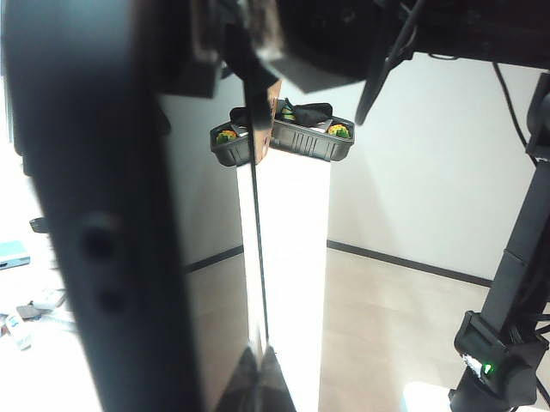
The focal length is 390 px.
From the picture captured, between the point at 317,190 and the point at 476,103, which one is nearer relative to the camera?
the point at 317,190

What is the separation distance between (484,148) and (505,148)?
0.101 meters

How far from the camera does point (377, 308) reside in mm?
1928

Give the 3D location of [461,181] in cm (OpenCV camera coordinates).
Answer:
(96.2, -13.7, 210.0)

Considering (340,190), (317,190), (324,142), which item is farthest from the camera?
(340,190)

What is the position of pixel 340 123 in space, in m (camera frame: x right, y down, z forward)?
(0.255, -0.367, 1.706)

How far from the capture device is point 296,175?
123.8 cm

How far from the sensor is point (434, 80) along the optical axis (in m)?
1.939

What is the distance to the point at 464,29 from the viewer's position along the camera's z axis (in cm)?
25.2

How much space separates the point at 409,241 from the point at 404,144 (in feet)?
1.935

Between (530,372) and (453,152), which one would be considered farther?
(453,152)

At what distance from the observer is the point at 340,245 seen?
7.755 feet

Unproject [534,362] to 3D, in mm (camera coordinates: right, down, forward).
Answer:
(261, 161, 404)

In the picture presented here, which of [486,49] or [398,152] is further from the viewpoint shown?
[398,152]

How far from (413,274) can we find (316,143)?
128.8 cm

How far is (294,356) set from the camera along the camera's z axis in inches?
19.99

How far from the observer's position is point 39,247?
1.878 ft

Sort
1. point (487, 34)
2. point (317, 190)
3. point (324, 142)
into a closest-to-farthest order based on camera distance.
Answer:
1. point (487, 34)
2. point (317, 190)
3. point (324, 142)

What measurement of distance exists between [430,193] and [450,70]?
2.102 feet

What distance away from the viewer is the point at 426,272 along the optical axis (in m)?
2.376

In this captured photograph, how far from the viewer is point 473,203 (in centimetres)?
213.7

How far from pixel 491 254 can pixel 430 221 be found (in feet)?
1.305

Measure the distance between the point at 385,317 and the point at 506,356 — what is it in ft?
5.105
